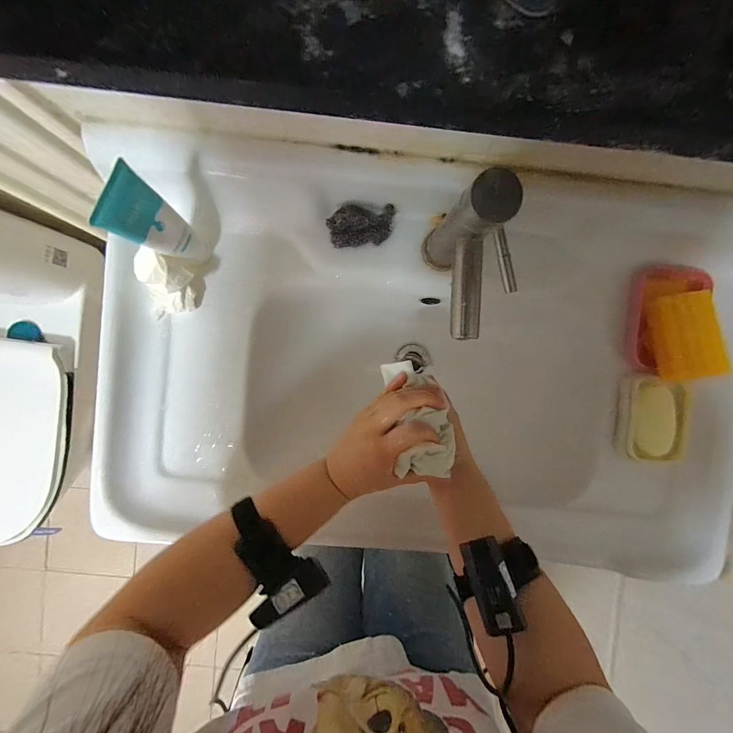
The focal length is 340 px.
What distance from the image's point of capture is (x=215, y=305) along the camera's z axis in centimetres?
45.2

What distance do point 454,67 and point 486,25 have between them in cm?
2.2

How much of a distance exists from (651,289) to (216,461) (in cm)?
62.1

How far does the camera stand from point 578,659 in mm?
293

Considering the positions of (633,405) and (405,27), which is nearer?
(405,27)

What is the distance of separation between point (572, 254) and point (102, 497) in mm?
704

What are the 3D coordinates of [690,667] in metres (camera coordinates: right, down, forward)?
(0.442, 0.411, 0.465)

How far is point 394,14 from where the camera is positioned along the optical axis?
0.476 feet

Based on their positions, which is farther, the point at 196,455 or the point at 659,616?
the point at 659,616

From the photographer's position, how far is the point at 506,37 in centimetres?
14.6

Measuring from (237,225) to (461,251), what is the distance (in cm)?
27.5

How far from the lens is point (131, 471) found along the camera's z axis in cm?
43.6

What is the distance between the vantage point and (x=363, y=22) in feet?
0.476

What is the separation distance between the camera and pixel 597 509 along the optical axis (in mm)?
478

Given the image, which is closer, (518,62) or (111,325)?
(518,62)

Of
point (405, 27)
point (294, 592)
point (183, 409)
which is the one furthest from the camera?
point (183, 409)

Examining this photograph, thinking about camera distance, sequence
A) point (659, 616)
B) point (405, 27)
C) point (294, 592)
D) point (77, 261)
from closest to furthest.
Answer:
point (405, 27) → point (294, 592) → point (659, 616) → point (77, 261)

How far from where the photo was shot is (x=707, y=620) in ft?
1.495

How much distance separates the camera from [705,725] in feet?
1.440

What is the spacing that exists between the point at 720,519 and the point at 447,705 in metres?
0.451

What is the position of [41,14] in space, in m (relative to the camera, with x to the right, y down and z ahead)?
(-0.231, -0.250, 0.242)

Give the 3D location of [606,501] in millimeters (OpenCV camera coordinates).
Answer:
(335, 189, 475)

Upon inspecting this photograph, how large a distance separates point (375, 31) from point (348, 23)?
0.012 meters
